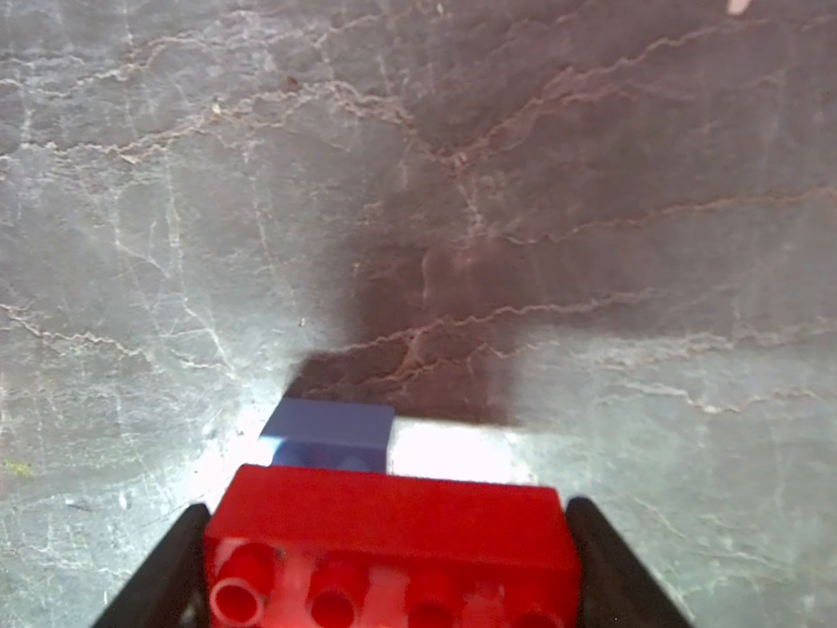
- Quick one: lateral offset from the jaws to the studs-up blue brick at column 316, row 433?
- Left 1.9 cm
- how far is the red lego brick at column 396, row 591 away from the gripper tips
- 1.2 cm
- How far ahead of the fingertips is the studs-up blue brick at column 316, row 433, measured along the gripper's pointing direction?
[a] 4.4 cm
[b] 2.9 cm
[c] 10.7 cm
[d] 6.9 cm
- [b]
